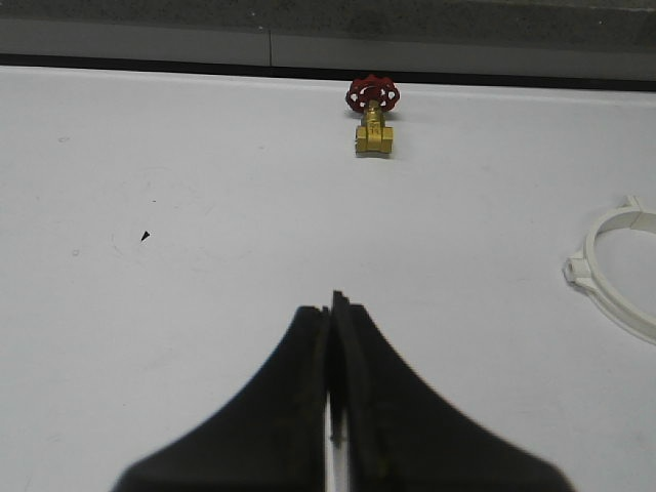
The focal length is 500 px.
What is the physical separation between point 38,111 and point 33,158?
6.9 cm

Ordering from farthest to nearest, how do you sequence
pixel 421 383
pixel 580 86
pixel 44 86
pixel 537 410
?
pixel 580 86
pixel 44 86
pixel 537 410
pixel 421 383

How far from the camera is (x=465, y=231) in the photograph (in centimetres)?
41.9

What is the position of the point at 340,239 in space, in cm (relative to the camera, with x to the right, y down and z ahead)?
(1.0, 1.3, 40.9)

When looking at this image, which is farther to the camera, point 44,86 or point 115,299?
point 44,86

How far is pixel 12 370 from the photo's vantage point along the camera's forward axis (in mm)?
326

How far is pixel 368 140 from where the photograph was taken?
0.46 meters

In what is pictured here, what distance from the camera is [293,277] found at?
0.38m

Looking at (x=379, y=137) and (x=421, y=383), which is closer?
(x=421, y=383)

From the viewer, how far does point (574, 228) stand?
0.42m

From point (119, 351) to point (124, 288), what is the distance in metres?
0.05

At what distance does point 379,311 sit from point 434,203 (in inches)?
4.80

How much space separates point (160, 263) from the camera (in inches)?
15.15

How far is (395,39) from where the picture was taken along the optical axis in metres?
0.52

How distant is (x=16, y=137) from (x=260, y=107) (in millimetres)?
227

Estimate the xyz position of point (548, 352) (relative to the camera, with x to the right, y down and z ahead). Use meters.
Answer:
(0.152, 0.089, 0.350)

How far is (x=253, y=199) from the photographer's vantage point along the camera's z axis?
0.43m

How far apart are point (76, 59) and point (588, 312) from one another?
55.0cm

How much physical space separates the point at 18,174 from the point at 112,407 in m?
0.24

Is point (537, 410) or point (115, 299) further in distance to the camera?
point (115, 299)

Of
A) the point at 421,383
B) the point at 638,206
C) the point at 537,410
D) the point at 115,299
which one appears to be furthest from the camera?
the point at 638,206

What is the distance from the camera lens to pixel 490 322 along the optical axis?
363mm

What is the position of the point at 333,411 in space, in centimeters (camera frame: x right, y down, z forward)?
(0.1, 4.3, 11.5)
